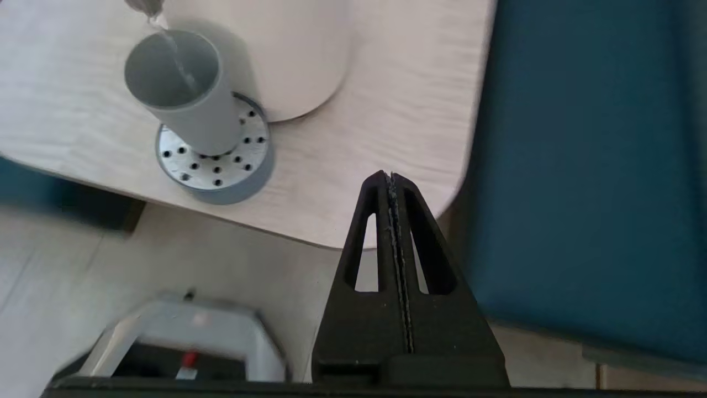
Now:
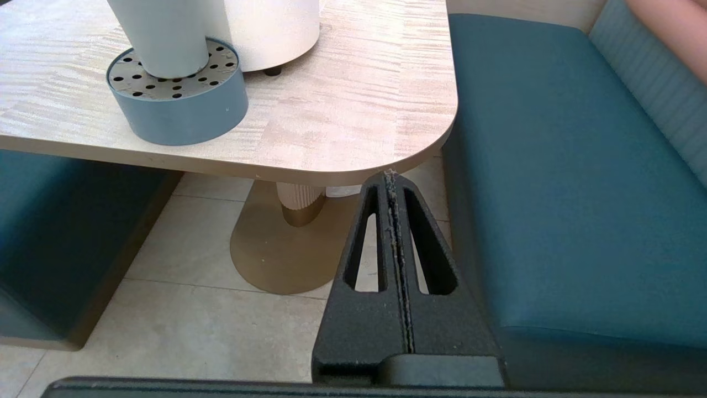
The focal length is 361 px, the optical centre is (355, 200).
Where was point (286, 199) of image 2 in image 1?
hidden
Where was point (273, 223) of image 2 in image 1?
hidden
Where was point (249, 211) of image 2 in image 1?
hidden
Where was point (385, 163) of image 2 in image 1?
hidden
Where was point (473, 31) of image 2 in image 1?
out of view
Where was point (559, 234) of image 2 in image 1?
[541, 220]
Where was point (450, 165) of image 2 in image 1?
hidden
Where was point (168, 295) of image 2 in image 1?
hidden
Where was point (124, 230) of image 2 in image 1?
hidden
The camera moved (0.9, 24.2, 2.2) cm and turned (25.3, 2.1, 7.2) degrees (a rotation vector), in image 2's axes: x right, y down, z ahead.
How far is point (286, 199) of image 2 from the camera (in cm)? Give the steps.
Match in image 1: hidden, so can't triangulate
Depth ≈ 106.0 cm
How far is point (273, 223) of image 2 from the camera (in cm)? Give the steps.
Match in image 1: hidden, so can't triangulate
Depth ≈ 112.0 cm
